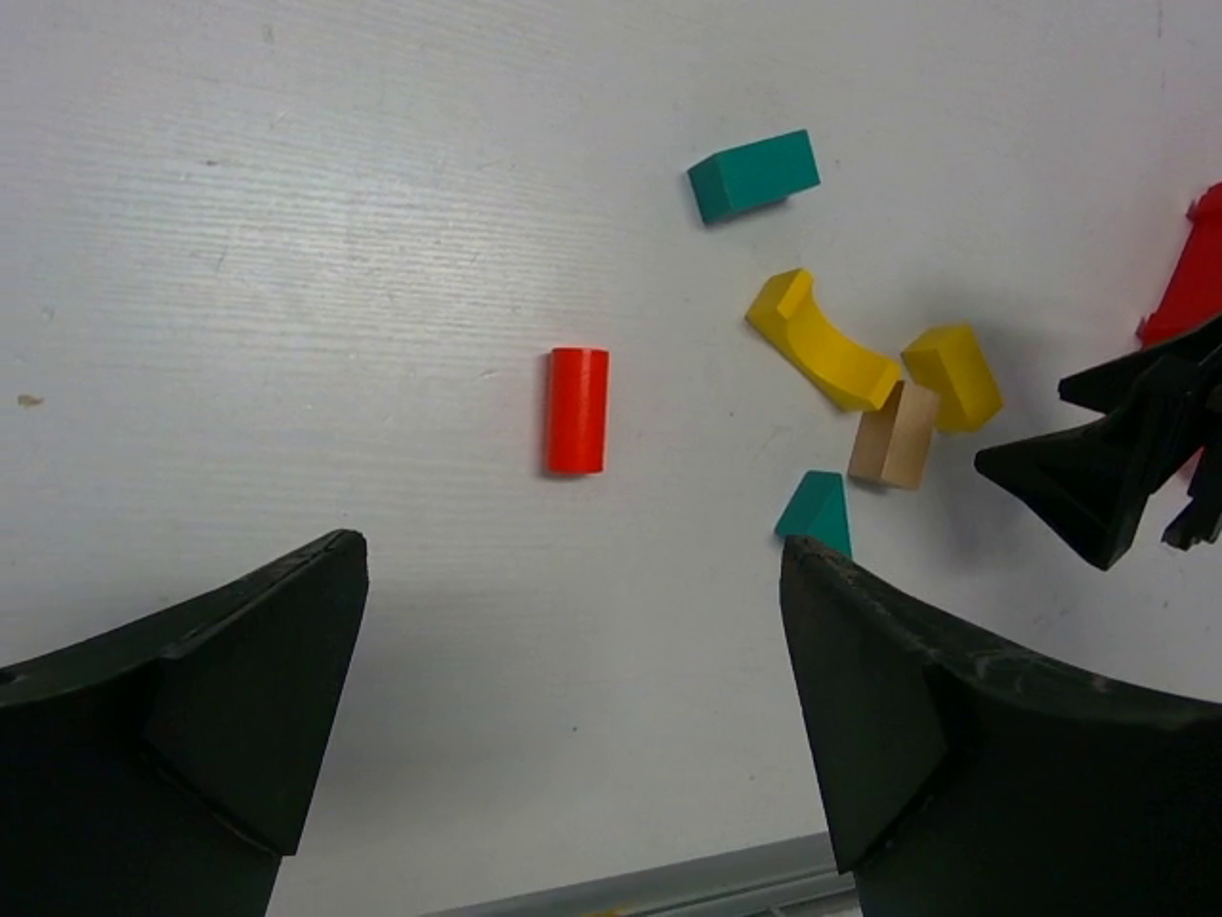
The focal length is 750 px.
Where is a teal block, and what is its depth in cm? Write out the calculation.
Pixel: (749, 176)
Opposite edges: (696, 194), (812, 155)
Size in the image = sqrt((812 - 696)^2 + (194 - 155)^2) = 122 px
Actual size ≈ 5.4 cm
Distance from the camera = focal length * actual size / size in the image = 750 * 5.4 / 122 = 33.2 cm
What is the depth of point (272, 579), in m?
0.115
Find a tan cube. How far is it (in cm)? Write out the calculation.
Pixel: (898, 430)
Opposite edges: (882, 483), (909, 382)
Size in the image = sqrt((909 - 882)^2 + (483 - 382)^2) = 105 px
Actual size ≈ 5.1 cm
Distance from the camera = focal length * actual size / size in the image = 750 * 5.1 / 105 = 36.4 cm
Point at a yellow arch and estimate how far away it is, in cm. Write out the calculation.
Pixel: (854, 377)
Opposite edges: (766, 284), (884, 403)
Size in the image = sqrt((884 - 766)^2 + (403 - 284)^2) = 168 px
Actual size ≈ 8.0 cm
Distance from the camera = focal length * actual size / size in the image = 750 * 8.0 / 168 = 35.7 cm
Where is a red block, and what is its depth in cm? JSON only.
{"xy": [1194, 291], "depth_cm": 45.4}
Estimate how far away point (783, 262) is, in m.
0.359
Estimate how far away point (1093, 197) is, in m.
0.439
